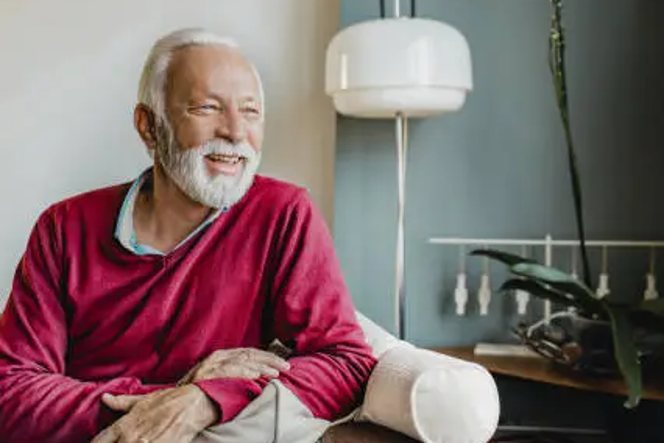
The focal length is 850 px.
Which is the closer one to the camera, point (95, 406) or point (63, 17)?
point (95, 406)

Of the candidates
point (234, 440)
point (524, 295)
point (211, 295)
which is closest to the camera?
point (234, 440)

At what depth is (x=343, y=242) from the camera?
93.7 inches

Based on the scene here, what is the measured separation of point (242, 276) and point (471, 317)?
3.23 feet

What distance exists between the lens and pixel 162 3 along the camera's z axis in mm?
2535

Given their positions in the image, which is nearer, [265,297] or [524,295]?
[265,297]

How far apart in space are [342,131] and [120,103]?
0.69 metres

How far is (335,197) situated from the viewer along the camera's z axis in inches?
93.7

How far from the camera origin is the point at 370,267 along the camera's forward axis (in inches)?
93.7

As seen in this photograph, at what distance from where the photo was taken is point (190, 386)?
1.33 m

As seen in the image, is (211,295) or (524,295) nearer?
(211,295)

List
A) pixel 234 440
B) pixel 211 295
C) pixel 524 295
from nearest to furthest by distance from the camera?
pixel 234 440
pixel 211 295
pixel 524 295

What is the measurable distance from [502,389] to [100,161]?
4.41 ft

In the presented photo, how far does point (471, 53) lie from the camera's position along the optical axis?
231 cm

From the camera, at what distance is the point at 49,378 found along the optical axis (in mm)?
1414

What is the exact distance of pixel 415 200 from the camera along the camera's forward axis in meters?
2.35

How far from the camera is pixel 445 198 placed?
2.34m

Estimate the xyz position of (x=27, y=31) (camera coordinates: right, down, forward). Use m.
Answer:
(-0.90, -0.56, 2.55)

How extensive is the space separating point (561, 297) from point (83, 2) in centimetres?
162

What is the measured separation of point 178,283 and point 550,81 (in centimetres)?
125

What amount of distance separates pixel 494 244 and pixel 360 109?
1.84 feet

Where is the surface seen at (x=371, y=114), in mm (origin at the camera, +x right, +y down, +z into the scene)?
(97, -260, 2080)

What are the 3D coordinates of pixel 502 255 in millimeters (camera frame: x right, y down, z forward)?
(399, 78, 1985)
